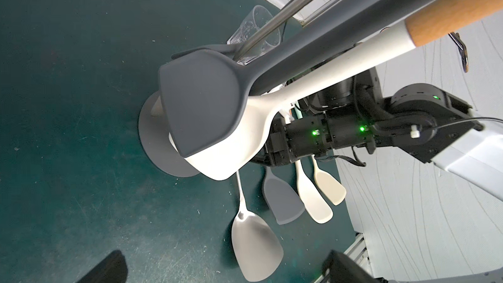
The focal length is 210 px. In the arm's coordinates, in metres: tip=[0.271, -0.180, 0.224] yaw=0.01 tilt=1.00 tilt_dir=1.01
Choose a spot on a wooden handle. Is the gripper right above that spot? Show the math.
Wooden handle: pixel (457, 10)
Spot straight below the gripper: (112, 236)
Gap right in the picture ≈ 0.067 m
Gap up in the picture ≈ 0.106 m
Picture right, in the arm's axes = (cos(yaw), sin(yaw)) = (cos(0.01), sin(0.01)) = (1.000, 0.010)
Picture up, in the arm's axes = (-sin(yaw), cos(yaw)) = (-0.010, 1.000)
Move = gap right × picture right + gap up × picture up = 0.067 × (1.000, 0.010) + 0.106 × (-0.010, 1.000) = (0.066, 0.107) m
New position = tip + move = (0.271, -0.180) + (0.066, 0.107) = (0.337, -0.073) m
Length of the move = √(0.066² + 0.107²) = 0.126 m
Lined up (within 0.02 m)? 0.126 ≥ 0.02, so no
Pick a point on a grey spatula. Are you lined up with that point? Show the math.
Grey spatula: pixel (285, 204)
Spot straight below the gripper: (112, 236)
Gap right in the picture ≈ 0.301 m
Gap up in the picture ≈ 0.043 m
Picture right, in the arm's axes = (cos(yaw), sin(yaw)) = (cos(0.01), sin(0.01)) = (1.000, 0.010)
Picture up, in the arm's axes = (-sin(yaw), cos(yaw)) = (-0.010, 1.000)
Move = gap right × picture right + gap up × picture up = 0.301 × (1.000, 0.010) + 0.043 × (-0.010, 1.000) = (0.301, 0.046) m
New position = tip + move = (0.271, -0.180) + (0.301, 0.046) = (0.572, -0.134) m
Length of the move = √(0.301² + 0.046²) = 0.304 m
Lined up (within 0.02 m)? 0.304 ≥ 0.02, so no
